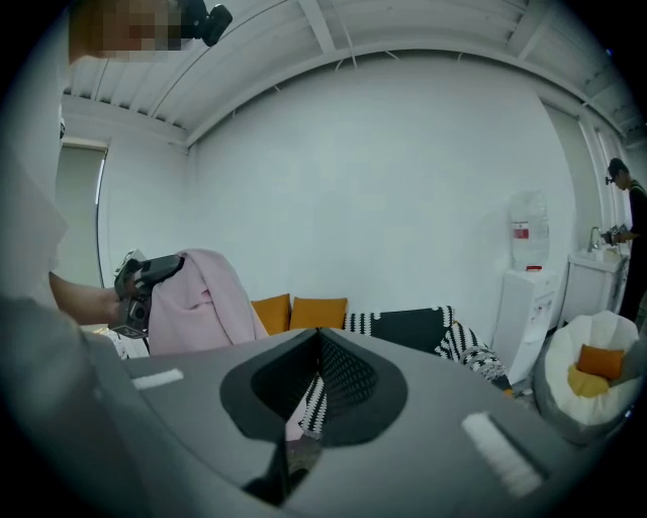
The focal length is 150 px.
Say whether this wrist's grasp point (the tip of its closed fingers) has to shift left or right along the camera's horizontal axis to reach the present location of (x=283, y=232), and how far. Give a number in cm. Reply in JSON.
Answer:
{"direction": "left", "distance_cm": 27.8}

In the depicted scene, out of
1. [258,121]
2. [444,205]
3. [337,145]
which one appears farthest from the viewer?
[258,121]

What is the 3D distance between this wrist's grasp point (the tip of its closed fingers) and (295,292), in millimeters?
1160

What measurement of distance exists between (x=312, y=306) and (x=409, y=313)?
2.256 feet

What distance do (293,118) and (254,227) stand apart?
3.426ft

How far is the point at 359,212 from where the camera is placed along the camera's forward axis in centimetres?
100.2

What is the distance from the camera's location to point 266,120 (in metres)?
1.154

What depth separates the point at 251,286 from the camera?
1387mm

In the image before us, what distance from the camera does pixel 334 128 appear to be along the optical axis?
3.195 feet

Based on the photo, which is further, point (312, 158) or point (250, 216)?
point (250, 216)

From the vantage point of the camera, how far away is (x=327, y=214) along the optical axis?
42.46 inches

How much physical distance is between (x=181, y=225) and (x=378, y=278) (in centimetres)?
225.7

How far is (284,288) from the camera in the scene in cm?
125.7

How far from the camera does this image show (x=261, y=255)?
4.287ft

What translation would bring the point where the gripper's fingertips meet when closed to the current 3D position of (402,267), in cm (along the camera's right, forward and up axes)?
(56.9, 83.5, -1.6)

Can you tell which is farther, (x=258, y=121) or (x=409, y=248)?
(x=258, y=121)

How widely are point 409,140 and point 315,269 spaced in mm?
1168

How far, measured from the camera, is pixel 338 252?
1080mm

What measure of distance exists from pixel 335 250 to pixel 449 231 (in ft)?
2.605

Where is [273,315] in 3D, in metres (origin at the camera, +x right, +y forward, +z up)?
(-0.364, 1.158, -0.466)

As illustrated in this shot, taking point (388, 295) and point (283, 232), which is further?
point (283, 232)

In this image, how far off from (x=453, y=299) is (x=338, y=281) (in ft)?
2.752

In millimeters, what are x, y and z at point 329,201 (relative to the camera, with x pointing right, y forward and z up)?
(75, 1064, 401)

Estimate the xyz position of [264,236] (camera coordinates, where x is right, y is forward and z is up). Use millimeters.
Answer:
(-472, 1276, 183)

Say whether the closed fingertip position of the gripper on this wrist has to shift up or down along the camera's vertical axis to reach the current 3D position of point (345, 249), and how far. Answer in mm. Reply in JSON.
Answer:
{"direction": "up", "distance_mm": 109}

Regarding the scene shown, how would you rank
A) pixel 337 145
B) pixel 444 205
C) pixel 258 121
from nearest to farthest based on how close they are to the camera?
pixel 444 205
pixel 337 145
pixel 258 121

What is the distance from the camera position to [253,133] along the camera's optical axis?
122.0cm
